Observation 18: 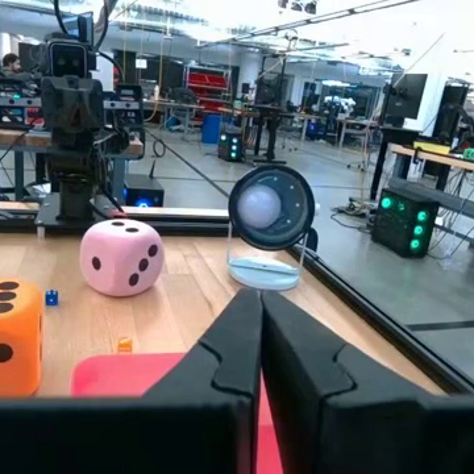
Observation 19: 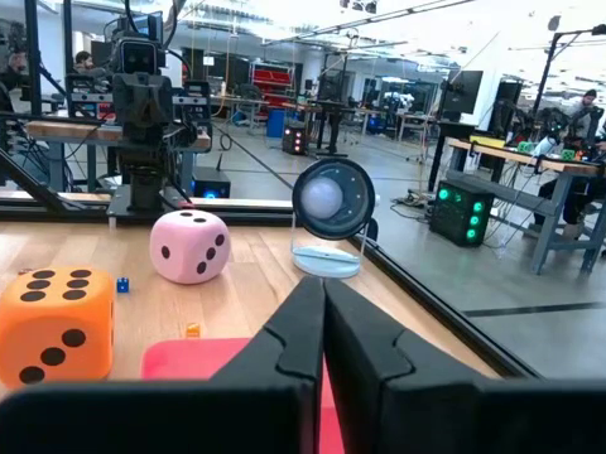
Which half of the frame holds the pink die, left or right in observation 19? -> Left
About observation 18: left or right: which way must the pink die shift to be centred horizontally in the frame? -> Right
